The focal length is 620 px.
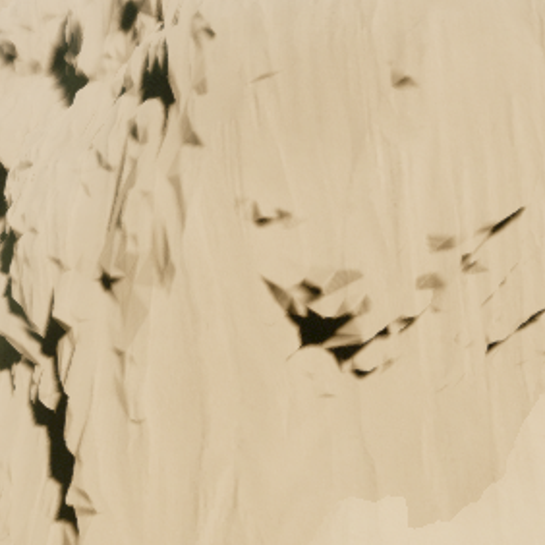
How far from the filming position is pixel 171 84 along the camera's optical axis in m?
16.3

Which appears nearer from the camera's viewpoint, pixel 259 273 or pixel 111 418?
pixel 111 418

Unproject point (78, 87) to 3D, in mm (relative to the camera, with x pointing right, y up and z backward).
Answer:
(-7633, 6949, -24408)

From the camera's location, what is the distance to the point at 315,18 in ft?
51.2

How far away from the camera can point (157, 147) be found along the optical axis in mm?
15809

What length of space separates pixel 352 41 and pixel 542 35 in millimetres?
4641

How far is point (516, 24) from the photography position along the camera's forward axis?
15.8 meters

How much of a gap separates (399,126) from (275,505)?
8.55 m

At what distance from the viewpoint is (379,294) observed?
45.6 ft

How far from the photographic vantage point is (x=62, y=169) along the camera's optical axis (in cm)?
1854

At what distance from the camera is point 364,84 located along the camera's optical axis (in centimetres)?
1490

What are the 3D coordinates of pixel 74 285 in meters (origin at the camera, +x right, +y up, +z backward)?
(-5.27, -0.35, -15.89)

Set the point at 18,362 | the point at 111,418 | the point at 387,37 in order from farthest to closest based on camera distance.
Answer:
the point at 18,362 > the point at 387,37 > the point at 111,418

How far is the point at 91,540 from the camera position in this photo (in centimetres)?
1192

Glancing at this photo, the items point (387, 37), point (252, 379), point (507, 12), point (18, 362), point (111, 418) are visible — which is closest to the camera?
point (111, 418)

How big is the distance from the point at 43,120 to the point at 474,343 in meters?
17.3

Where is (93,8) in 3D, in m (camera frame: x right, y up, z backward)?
(-6.49, 9.08, -22.92)

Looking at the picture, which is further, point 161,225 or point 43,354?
point 43,354

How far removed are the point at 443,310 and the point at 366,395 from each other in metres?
2.53

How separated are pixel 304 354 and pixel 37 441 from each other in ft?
24.9

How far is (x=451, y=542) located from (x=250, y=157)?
9194 millimetres

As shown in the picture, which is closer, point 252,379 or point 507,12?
point 252,379

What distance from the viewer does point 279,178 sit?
14.3m
